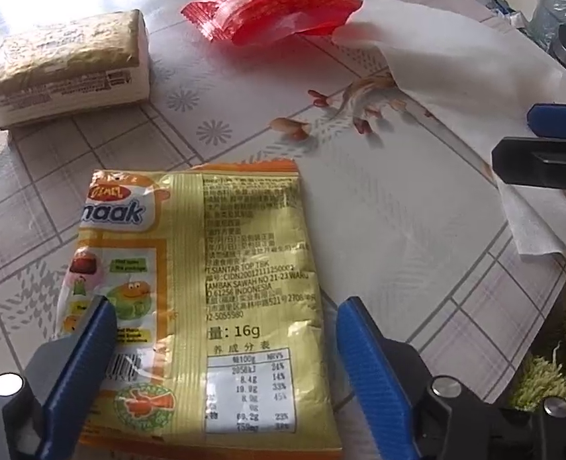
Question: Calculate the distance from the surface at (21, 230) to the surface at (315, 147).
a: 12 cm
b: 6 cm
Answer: a

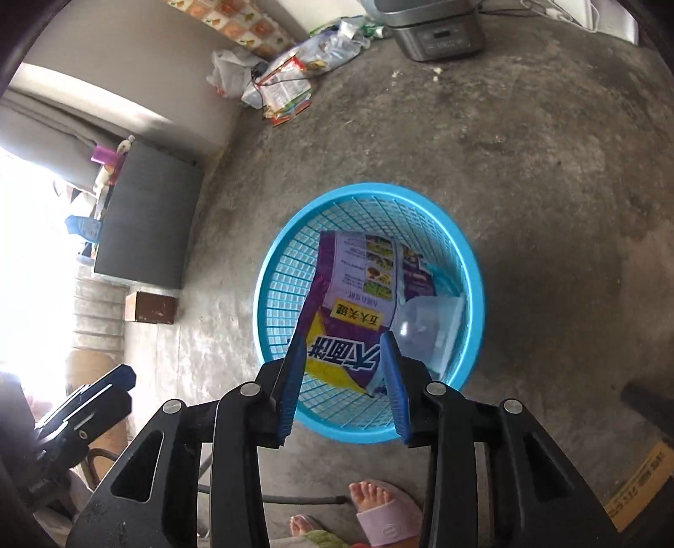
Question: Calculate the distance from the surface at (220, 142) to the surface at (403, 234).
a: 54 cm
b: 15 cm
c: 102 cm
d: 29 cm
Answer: c

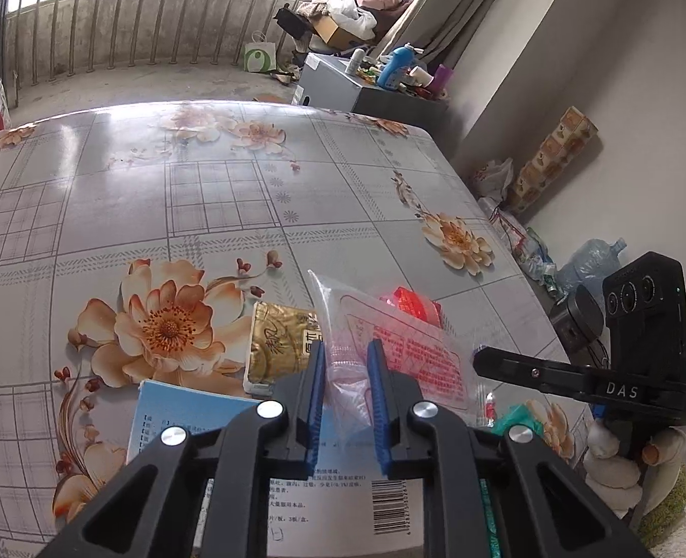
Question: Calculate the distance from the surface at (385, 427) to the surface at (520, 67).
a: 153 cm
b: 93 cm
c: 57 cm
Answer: a

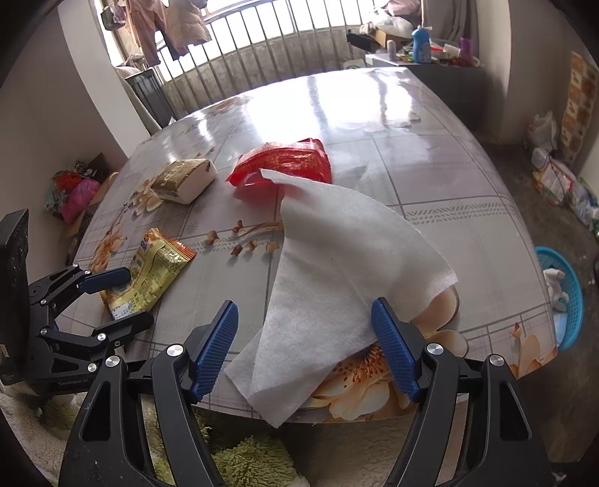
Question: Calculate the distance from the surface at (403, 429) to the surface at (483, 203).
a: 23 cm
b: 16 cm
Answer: b

